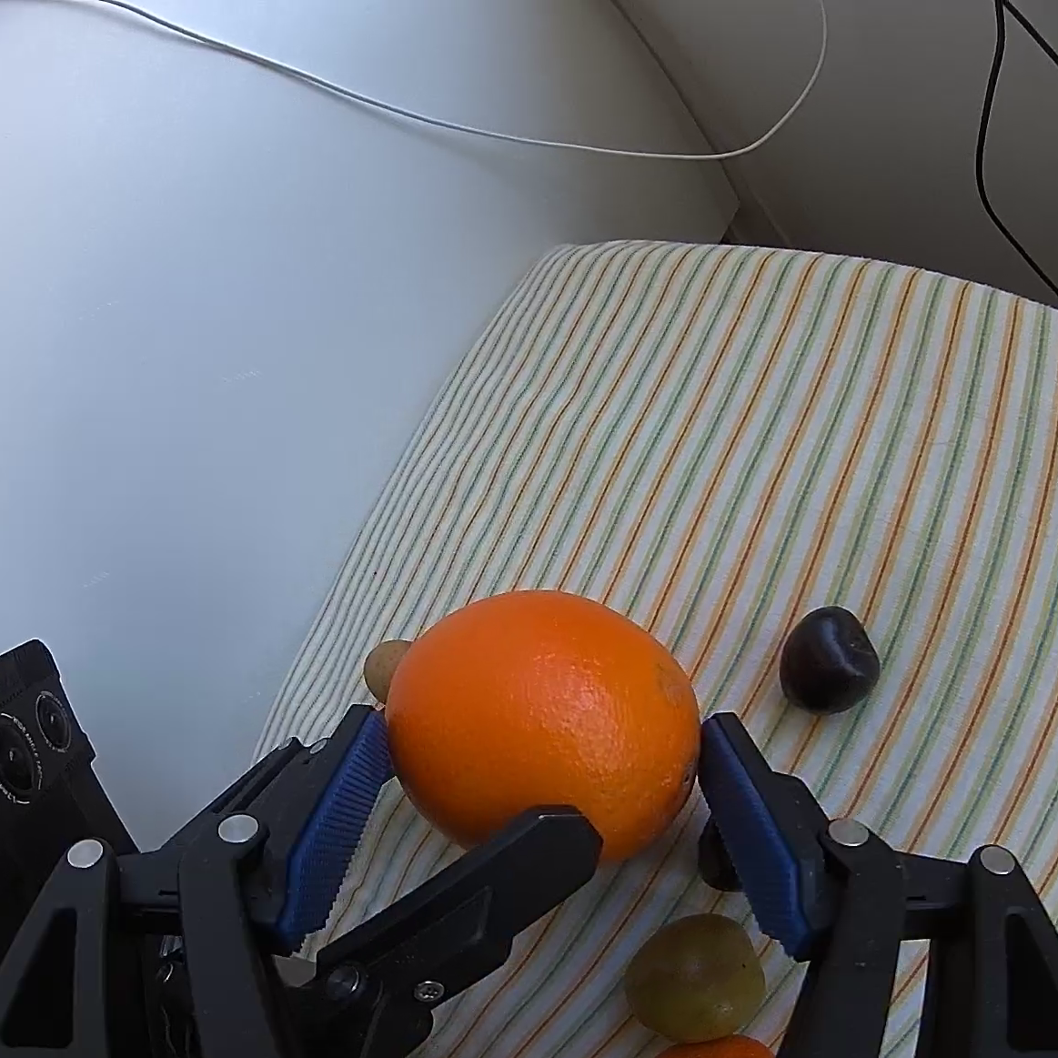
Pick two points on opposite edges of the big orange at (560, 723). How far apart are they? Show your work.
Physical size ≈ 6.3 cm
Edges: (387, 704), (698, 739)
Size in the image = √((698 - 387)² + (739 - 704)²) = 313 px
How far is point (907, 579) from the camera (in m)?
0.11
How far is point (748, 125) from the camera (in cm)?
25.9
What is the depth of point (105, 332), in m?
0.15
